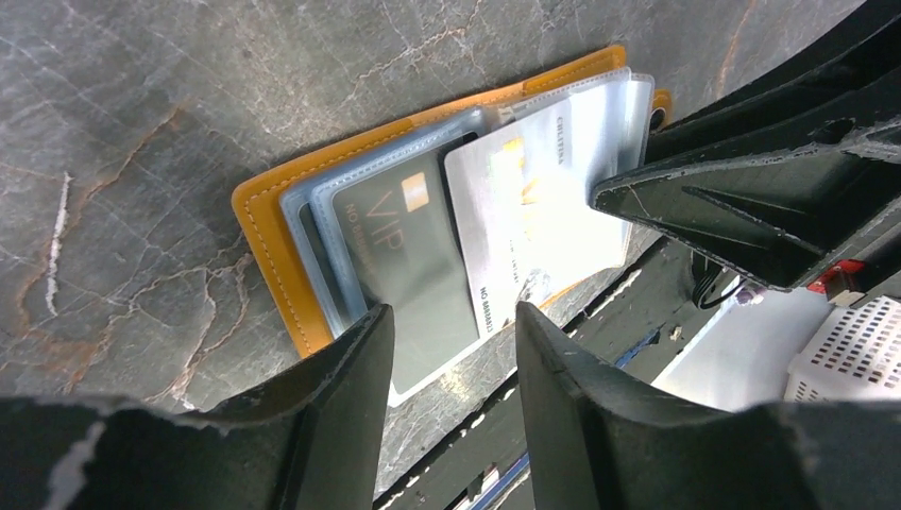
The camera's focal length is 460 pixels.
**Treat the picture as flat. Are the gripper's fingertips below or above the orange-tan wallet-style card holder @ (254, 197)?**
The gripper's fingertips appear below the orange-tan wallet-style card holder @ (254, 197) in the picture.

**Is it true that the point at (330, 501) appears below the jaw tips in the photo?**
Yes.

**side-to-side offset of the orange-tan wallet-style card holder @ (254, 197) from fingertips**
Estimate: 51 mm left.

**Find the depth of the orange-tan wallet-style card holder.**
Approximately 120 mm.

